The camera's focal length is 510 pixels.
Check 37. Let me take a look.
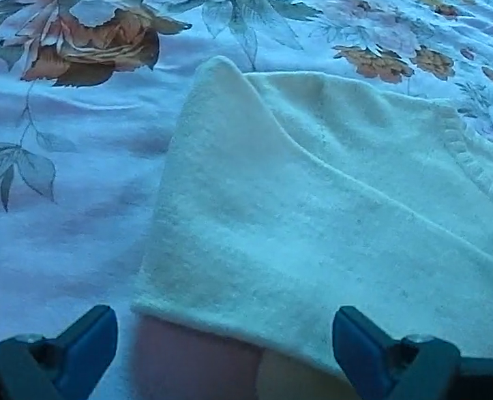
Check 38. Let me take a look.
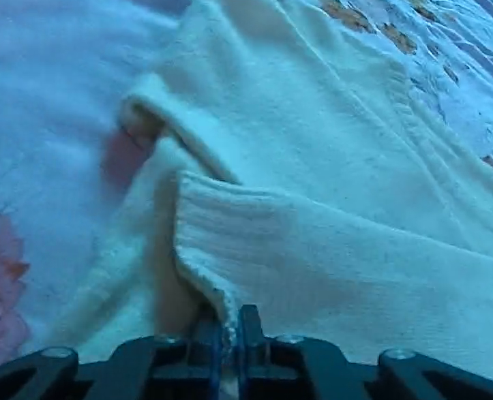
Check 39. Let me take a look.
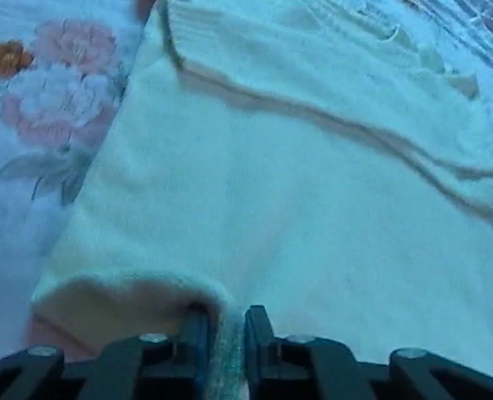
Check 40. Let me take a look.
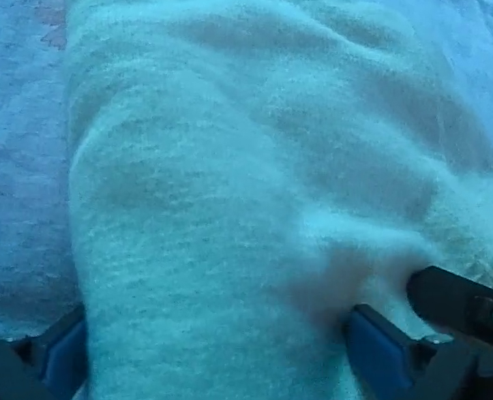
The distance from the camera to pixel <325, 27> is 21.7 cm.
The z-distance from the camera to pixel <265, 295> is 13.0 cm.
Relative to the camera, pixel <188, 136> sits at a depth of 14.3 cm.
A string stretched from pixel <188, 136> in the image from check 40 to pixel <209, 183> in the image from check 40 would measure 1.7 cm.
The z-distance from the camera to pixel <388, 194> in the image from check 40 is 18.4 cm.
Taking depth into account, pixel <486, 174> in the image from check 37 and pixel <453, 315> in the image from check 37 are 12.2 cm apart.
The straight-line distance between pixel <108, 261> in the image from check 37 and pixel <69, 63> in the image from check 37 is 14.7 cm.
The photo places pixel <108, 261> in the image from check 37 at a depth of 21.7 cm.
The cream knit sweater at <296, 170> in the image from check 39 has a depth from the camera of 32.4 cm.
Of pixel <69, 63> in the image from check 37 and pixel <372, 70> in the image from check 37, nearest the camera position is pixel <69, 63> in the image from check 37.
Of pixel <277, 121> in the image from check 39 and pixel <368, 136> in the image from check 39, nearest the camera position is pixel <277, 121> in the image from check 39.
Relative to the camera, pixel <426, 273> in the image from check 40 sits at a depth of 17.2 cm.
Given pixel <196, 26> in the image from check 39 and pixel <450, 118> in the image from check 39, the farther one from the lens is pixel <450, 118> in the image from check 39.
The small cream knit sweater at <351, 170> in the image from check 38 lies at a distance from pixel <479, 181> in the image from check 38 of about 14.6 cm.
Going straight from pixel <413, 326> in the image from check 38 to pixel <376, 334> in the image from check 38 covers 2.2 cm.
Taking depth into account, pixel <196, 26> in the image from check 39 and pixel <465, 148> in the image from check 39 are 29.7 cm apart.
